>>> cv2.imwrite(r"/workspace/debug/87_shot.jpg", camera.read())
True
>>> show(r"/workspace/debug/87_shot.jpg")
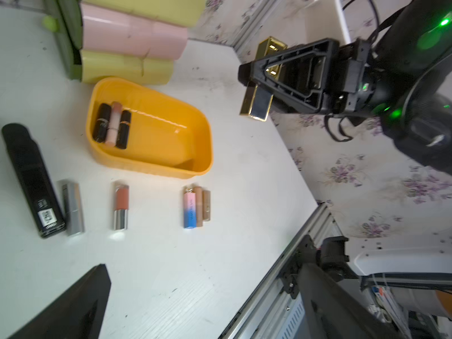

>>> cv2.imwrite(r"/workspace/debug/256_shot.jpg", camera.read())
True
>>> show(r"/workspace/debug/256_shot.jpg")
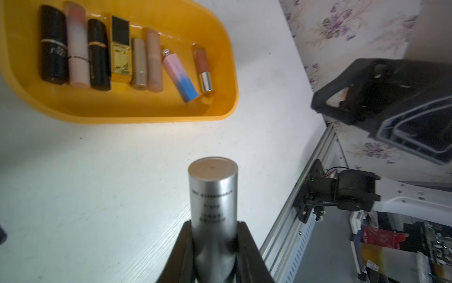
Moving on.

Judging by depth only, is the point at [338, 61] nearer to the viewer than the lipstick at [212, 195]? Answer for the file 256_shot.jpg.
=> nope
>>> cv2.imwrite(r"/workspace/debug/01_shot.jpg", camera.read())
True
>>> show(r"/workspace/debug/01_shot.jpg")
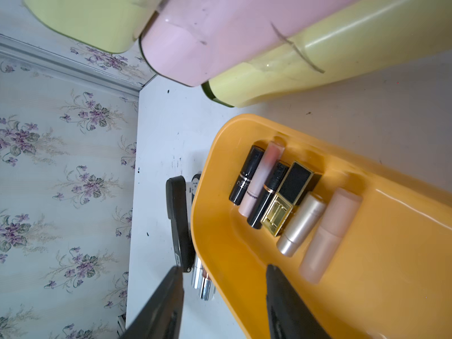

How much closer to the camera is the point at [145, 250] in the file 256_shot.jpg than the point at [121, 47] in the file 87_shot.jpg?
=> 10.5 cm
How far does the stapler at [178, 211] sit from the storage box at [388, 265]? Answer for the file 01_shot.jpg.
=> 25.2 cm
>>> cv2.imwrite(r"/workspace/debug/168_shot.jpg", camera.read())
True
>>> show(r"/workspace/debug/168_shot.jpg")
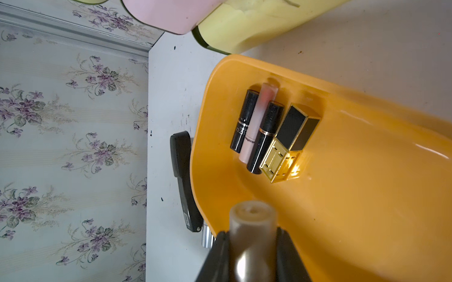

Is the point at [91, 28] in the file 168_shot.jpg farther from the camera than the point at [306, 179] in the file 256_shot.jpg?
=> yep
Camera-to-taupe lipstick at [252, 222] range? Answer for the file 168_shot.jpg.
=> 8.2 cm
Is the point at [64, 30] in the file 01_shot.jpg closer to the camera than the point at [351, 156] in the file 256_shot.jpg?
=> yep
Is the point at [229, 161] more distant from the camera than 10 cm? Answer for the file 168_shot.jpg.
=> yep
